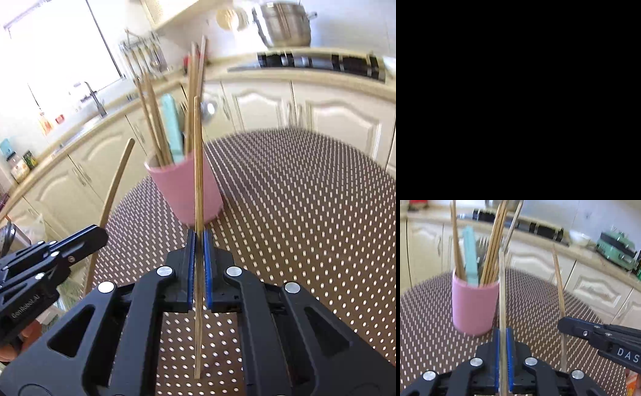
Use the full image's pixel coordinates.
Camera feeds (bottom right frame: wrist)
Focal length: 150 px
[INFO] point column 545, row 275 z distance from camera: 815 mm
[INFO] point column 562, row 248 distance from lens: 711 mm
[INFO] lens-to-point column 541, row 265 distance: 788 mm
